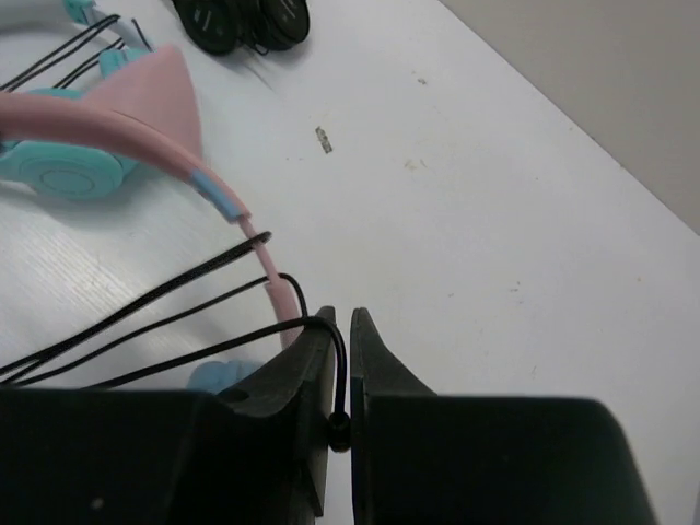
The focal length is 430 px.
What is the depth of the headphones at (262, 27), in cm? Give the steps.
True size ≈ 12.4 cm
Edge pixels: (184, 27), (308, 27)
Size in pixels = 308 − 184 = 124 px
Depth = focal length × true size ÷ size in pixels = 430 × 12.4 ÷ 124 = 43.0 cm
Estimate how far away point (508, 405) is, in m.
0.033
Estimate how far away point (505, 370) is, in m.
0.428
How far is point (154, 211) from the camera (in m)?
0.362
